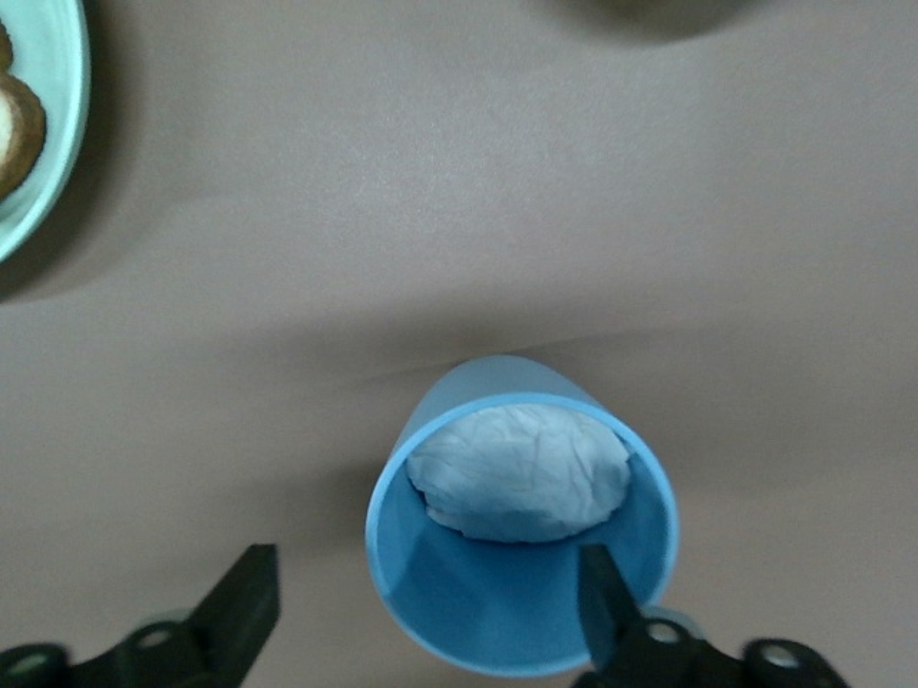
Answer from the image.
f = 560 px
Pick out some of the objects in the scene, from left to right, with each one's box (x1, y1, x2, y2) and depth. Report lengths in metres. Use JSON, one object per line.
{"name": "light green plate", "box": [0, 0, 90, 261], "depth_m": 0.201}
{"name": "blue plastic cup", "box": [366, 355, 678, 677], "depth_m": 0.167}
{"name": "crumpled white paper", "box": [407, 404, 630, 542], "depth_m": 0.185}

